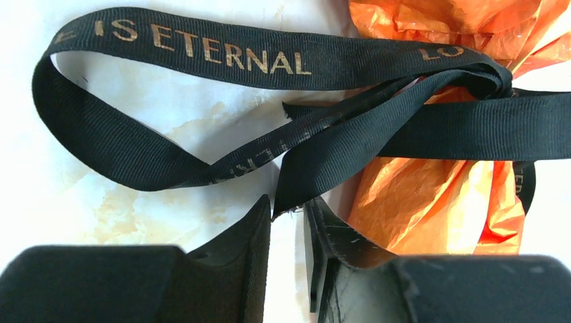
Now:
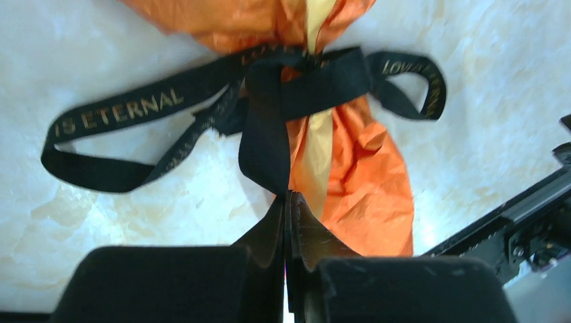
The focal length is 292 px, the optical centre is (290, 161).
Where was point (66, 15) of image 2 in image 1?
out of view
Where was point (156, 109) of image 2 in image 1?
[265, 70]
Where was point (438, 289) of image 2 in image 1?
on the gripper
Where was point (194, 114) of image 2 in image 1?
[286, 106]
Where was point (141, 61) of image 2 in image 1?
[255, 0]
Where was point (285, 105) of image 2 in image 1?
[469, 134]
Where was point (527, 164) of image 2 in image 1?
hidden
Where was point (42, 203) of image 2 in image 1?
out of view
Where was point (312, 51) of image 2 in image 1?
[510, 78]
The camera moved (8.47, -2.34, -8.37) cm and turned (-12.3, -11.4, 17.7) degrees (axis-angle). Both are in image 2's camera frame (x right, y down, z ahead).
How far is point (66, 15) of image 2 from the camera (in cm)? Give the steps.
Match in image 1: out of view, so can't triangulate
Depth ≈ 17.4 cm
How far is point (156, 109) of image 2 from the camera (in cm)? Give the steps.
Match in image 1: (265, 70)
Lens distortion: small
Without the rotation = (265, 70) rotated by (12.3, 11.4, -17.7) degrees = (284, 1)
Disparity in x = 284 - 156 = 128 px
Pixels from centre = 284 - 290 = -6 px
Depth = (focal length × move right - pixels from centre × move ahead) / disparity = (292 × 8.47 - (-6) × (-8.37)) / 128 = (2473.24 - 50.22) / 128 = 2423.02 / 128 = 18.9 cm
